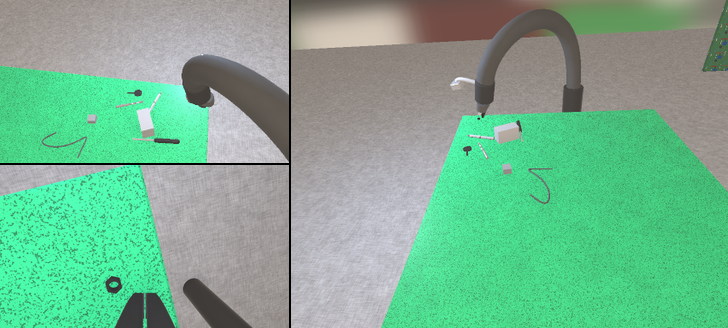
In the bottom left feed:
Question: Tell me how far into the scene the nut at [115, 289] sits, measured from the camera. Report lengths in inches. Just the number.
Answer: 5

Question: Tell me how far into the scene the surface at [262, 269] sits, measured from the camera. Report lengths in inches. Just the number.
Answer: 35

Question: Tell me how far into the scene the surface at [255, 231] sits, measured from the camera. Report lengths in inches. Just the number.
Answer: 33

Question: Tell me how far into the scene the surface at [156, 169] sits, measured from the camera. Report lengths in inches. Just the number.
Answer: 28

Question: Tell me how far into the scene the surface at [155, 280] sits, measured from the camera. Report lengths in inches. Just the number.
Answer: 5

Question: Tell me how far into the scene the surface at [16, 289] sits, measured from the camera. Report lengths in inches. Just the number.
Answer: 5

